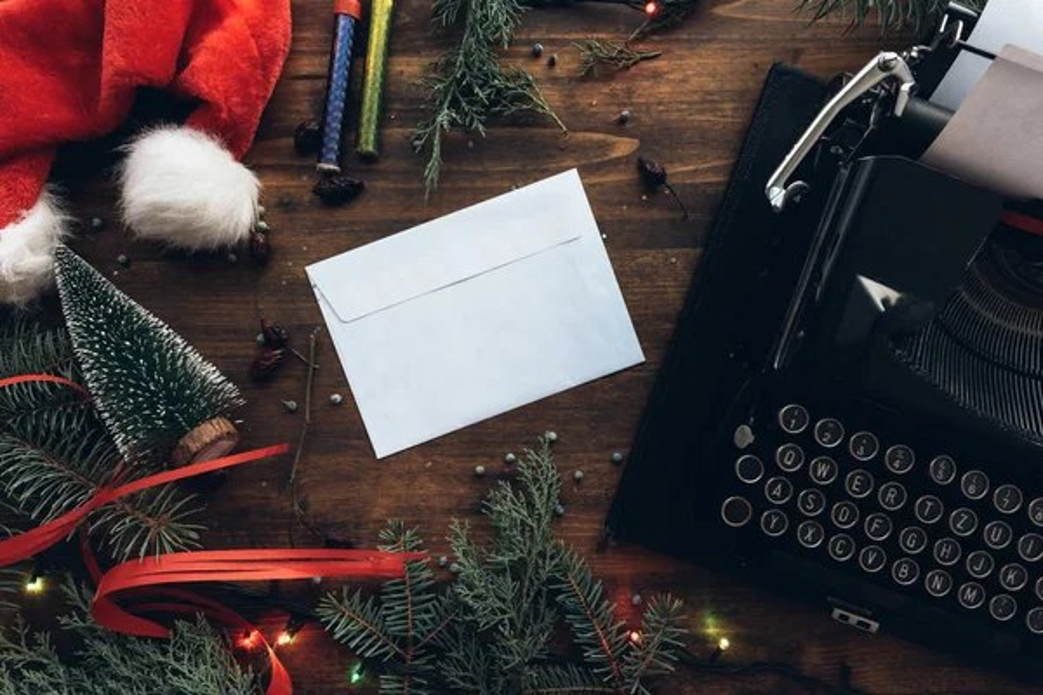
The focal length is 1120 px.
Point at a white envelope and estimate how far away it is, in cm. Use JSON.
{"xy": [475, 313], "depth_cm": 64.7}
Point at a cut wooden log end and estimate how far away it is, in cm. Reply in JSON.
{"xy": [205, 443], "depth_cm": 59.6}
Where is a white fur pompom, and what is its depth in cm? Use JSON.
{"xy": [186, 190], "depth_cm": 59.8}
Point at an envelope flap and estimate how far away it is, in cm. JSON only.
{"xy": [451, 247], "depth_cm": 64.6}
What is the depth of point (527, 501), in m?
0.637
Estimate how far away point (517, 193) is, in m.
0.648
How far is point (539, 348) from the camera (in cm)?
64.6
